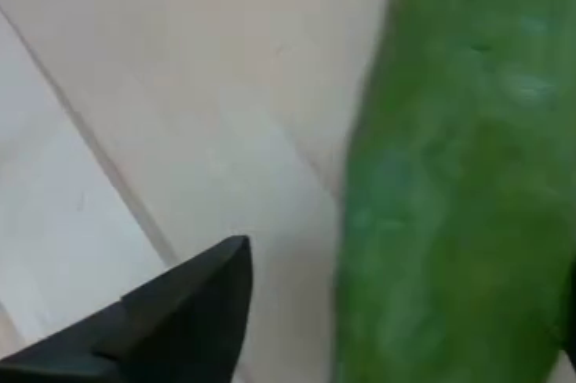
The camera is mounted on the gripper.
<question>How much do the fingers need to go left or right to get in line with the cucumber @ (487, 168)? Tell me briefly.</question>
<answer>0.013 m right to line up with the cucumber @ (487, 168).</answer>
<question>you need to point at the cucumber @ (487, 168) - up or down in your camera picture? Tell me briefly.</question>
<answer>Should be up.</answer>
